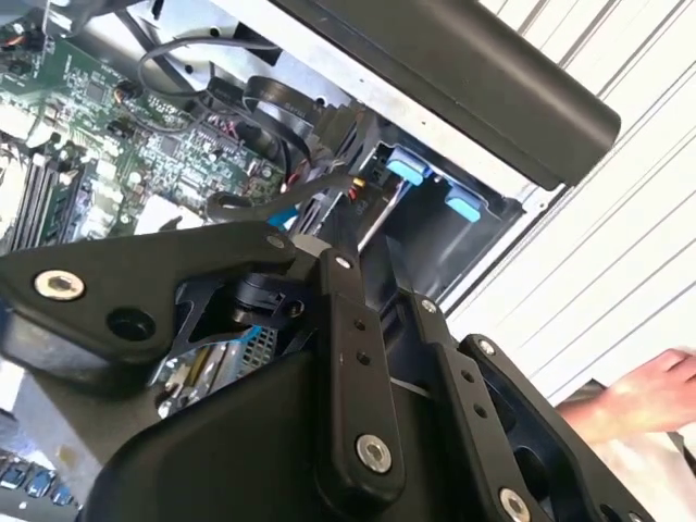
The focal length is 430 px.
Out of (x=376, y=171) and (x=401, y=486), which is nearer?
(x=401, y=486)

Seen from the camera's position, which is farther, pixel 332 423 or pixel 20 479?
pixel 20 479

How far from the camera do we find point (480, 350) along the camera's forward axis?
0.12 meters

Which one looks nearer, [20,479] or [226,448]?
[226,448]

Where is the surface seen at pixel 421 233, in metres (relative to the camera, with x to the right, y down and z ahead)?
(0.048, -0.017, 0.277)

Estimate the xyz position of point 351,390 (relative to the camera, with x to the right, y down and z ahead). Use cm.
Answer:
(0.1, 2.3, 7.5)

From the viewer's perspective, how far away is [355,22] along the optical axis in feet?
0.48

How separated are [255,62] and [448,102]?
0.373ft

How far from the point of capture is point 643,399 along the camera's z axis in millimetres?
569

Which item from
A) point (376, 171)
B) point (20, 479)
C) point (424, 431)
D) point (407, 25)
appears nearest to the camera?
point (424, 431)

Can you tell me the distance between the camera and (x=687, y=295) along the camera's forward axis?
1.303 ft

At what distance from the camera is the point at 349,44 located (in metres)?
0.15

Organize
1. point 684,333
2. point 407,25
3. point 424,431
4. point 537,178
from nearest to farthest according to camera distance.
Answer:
point 424,431, point 407,25, point 537,178, point 684,333

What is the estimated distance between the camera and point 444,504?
0.232ft

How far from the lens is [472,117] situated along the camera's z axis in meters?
0.16

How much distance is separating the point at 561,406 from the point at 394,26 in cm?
65.8

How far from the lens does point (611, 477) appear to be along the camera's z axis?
87mm

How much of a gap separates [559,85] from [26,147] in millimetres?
369

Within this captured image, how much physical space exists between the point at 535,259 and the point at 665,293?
0.433 ft

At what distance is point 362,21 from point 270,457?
139 mm

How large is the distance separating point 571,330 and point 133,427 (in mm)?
440

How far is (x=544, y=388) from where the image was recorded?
466 mm

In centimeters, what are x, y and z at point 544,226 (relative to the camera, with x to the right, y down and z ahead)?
(16.9, -2.8, 36.6)
